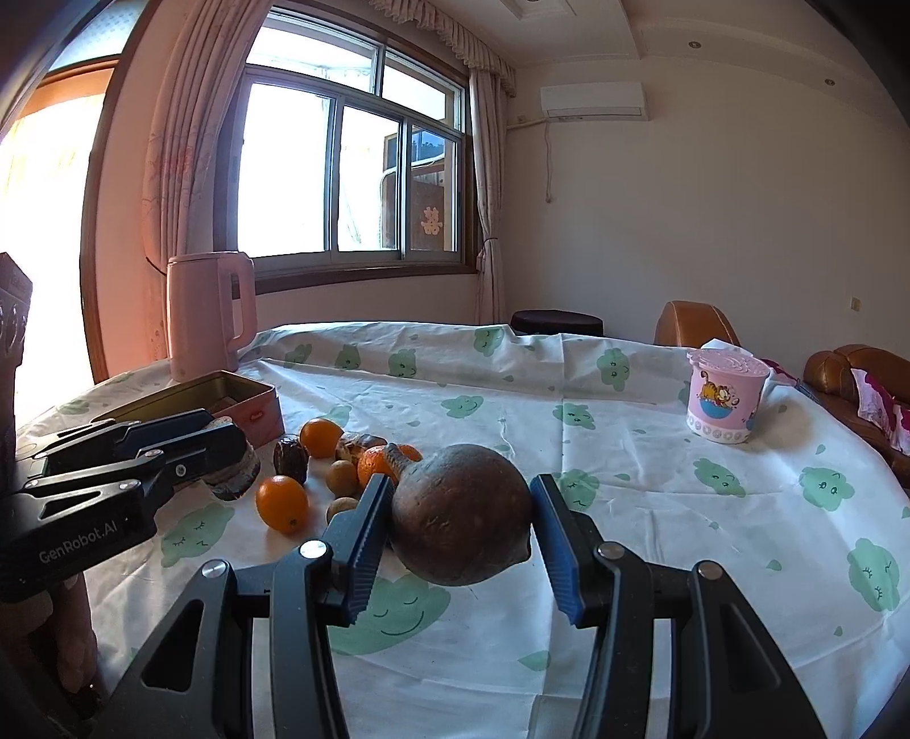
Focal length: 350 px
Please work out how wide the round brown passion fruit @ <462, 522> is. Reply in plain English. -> The span of the round brown passion fruit @ <462, 522> from edge to edge is 4.3 centimetres.
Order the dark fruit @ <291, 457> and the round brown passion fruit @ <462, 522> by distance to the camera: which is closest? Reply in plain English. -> Measured from the camera, the closer of the dark fruit @ <291, 457> and the round brown passion fruit @ <462, 522> is the round brown passion fruit.
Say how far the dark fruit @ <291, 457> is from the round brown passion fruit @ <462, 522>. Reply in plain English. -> Taking depth into account, the dark fruit @ <291, 457> and the round brown passion fruit @ <462, 522> are 18.6 centimetres apart.
